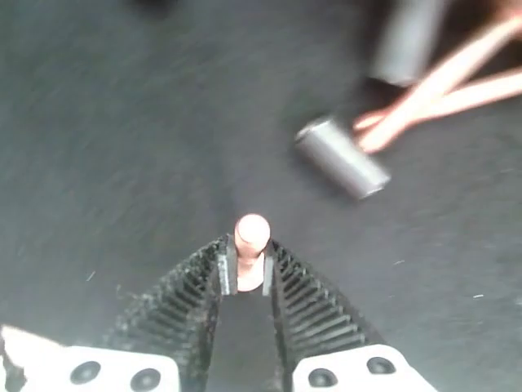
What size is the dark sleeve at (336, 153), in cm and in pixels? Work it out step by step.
Physical size ≈ 4.2 cm
Opposite edges: (307, 124), (374, 192)
Size in the image = sqrt((374 - 307)^2 + (192 - 124)^2) = 95 px
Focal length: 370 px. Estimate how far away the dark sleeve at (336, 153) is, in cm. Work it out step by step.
Distance from the camera = focal length * physical size / size in the image = 370 * 4.2 / 95 = 16.4 cm
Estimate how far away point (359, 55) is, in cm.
15.7
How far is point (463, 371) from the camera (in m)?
0.21
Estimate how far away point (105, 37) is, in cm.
16.3
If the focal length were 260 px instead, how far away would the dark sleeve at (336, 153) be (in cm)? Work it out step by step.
Distance from the camera = focal length * physical size / size in the image = 260 * 4.2 / 95 = 11.5 cm
